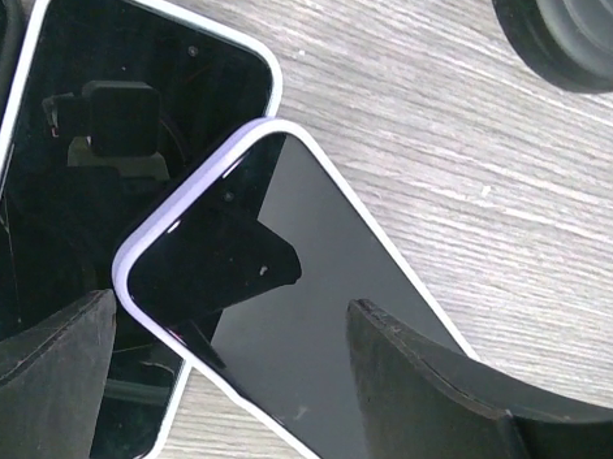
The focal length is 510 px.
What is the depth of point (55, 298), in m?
0.158
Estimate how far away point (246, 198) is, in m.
0.160
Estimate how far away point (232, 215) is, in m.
0.160
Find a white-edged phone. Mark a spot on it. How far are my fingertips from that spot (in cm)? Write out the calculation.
Where the fingertips would meet: at (228, 309), depth ≈ 14.9 cm
White-edged phone: at (249, 264), depth ≈ 16.6 cm
Forward = object depth - fingertip depth = 16.6 - 14.9 = 1.7 cm
Right of the fingertips ≈ 0.7 cm
Down from the fingertips ≈ -1.3 cm
Total distance = sqrt(forward^2 + right^2 + down^2) = sqrt(1.7^2 + 0.7^2 + (-1.3)^2) = 2.3 cm
